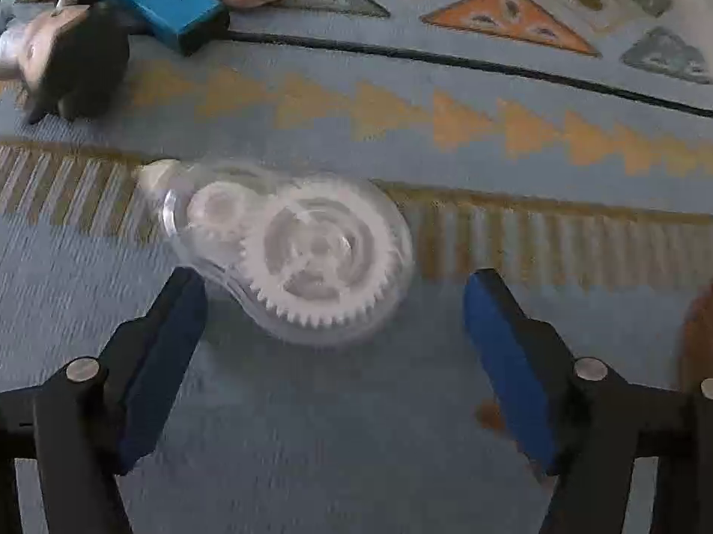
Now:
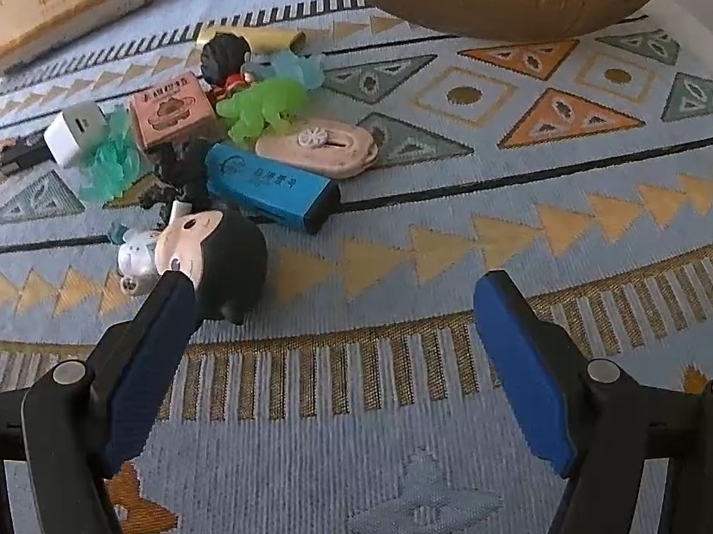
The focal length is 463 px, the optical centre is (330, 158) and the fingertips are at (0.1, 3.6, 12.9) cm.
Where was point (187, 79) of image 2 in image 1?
out of view
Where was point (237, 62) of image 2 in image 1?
out of view
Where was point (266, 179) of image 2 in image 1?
out of view
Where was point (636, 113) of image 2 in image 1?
[594, 42]
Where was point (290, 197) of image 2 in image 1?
[174, 11]
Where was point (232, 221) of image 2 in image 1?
[93, 15]
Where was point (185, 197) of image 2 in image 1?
out of view
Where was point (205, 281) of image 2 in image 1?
[47, 71]
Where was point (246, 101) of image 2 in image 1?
out of view
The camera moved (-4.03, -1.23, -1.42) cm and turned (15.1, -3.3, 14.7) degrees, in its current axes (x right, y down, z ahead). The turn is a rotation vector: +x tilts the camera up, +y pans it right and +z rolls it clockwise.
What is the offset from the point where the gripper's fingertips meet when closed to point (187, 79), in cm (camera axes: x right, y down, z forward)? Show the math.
Match in image 1: out of view, so can't triangulate
Estimated depth ≈ 26.0 cm
Right of the camera ≈ -8.4 cm
Down from the camera ≈ -4.6 cm
From the fingertips = (right, down, depth) − fingertips = (-8.4, -4.6, 26.0) − (0.1, 3.6, 12.9) = (-8.5, -8.2, 13.1) cm
Between the fingers? no
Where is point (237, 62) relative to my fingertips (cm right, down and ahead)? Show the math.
Match in image 1: out of view, so can't triangulate
Estimated depth ≈ 26.3 cm
Right of the camera ≈ -5.4 cm
Down from the camera ≈ -5.6 cm
From the fingertips = (right, down, depth) − fingertips = (-5.4, -5.6, 26.3) − (0.1, 3.6, 12.9) = (-5.5, -9.2, 13.4) cm
Between the fingers? no
